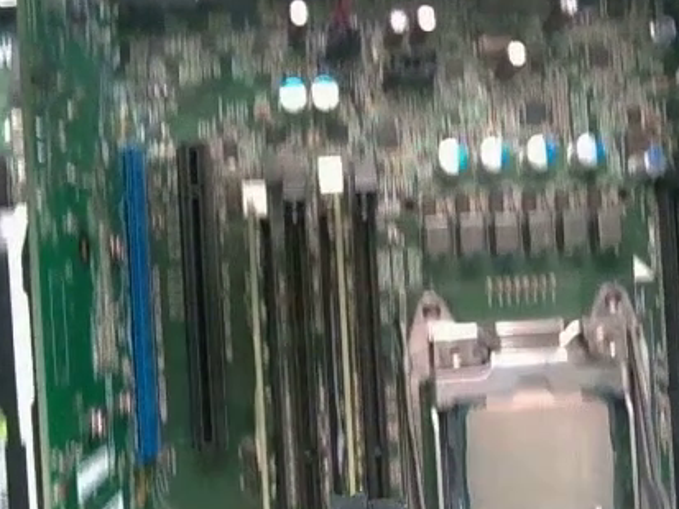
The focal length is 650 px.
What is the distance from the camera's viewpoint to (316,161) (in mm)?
197

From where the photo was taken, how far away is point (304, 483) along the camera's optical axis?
0.625ft

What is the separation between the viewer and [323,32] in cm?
19.7

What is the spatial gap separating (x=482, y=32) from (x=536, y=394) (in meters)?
0.11

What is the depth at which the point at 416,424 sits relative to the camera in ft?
0.63

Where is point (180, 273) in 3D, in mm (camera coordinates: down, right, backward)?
(6, -48, -193)

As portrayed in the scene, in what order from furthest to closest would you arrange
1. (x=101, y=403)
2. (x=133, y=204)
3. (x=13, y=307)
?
1. (x=133, y=204)
2. (x=101, y=403)
3. (x=13, y=307)

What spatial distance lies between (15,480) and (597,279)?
165mm

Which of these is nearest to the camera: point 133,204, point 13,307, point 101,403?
point 13,307

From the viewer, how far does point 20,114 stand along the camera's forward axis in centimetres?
12.5

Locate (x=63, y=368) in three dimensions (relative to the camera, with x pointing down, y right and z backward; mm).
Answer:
(23, -57, -131)

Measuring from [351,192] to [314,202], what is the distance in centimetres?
1.1

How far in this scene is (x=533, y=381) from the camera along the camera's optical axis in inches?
7.56

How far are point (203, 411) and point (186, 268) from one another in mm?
42

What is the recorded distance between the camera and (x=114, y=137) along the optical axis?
17.8cm

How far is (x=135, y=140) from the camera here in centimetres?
19.5

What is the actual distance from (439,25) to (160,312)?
12.1 centimetres

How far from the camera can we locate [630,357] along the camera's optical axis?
0.20 m

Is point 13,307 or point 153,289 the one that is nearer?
point 13,307

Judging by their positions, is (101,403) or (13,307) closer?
(13,307)

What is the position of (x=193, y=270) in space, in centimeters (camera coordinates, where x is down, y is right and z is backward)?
(0.5, -4.3, -19.1)

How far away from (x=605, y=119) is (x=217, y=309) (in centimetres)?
13.2

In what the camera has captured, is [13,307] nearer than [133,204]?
Yes
